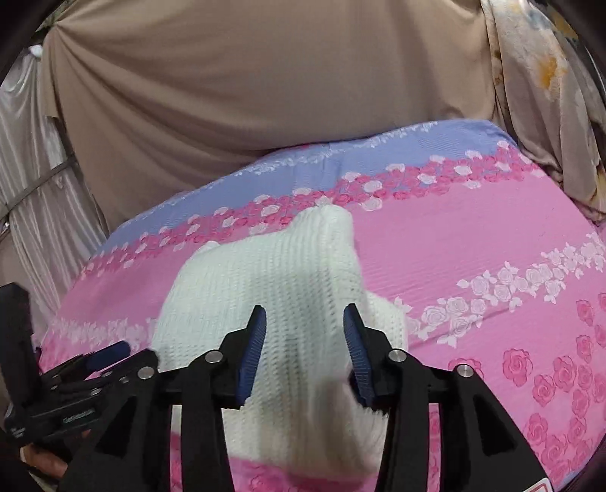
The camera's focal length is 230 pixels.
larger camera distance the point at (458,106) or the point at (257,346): the point at (458,106)
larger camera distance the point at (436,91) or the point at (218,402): the point at (436,91)
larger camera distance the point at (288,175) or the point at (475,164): the point at (288,175)
